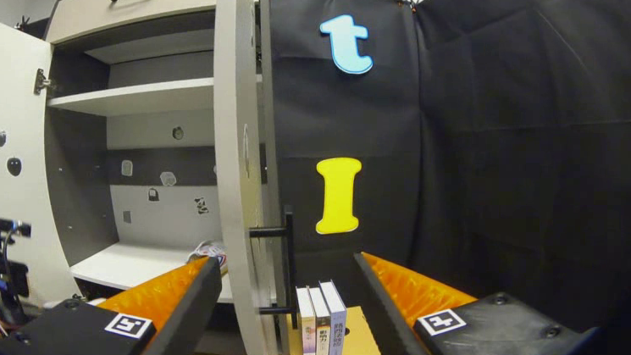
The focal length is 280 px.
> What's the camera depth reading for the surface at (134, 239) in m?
The surface at (134, 239) sits 0.674 metres from the camera.
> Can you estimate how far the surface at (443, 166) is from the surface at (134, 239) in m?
The 3D distance between the surface at (134, 239) and the surface at (443, 166) comes to 1.078 metres.
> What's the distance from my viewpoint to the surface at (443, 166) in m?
The image puts the surface at (443, 166) at a depth of 0.934 metres.
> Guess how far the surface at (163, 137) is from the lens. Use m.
The distance between the lens and the surface at (163, 137) is 0.663 metres.
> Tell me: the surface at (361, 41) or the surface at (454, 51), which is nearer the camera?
Looking at the surface at (361, 41) and the surface at (454, 51), what sits nearer the lens is the surface at (454, 51).
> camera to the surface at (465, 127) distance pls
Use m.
The surface at (465, 127) has a depth from the camera of 0.810 metres.
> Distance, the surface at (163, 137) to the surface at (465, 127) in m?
Measured point to point, the surface at (163, 137) and the surface at (465, 127) are 0.951 metres apart.
